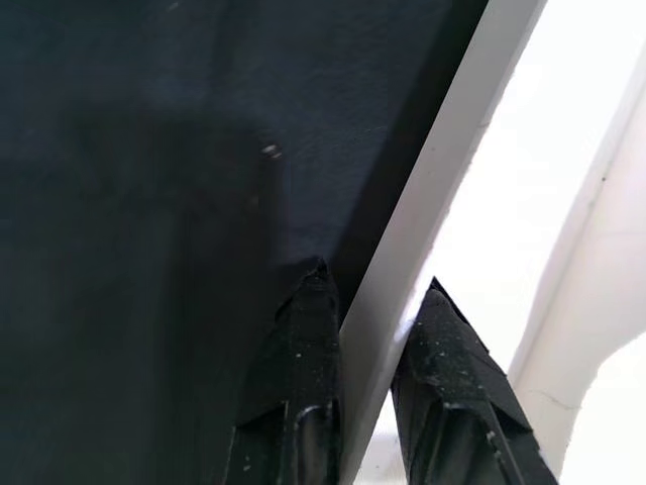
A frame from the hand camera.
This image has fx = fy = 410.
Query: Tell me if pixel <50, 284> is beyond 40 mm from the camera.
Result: Yes.
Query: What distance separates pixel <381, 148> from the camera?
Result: The camera is 109 mm from pixel <381, 148>.
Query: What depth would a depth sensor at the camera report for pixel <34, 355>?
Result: That's 99 mm.
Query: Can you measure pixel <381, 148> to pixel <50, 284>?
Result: Looks like 89 mm.
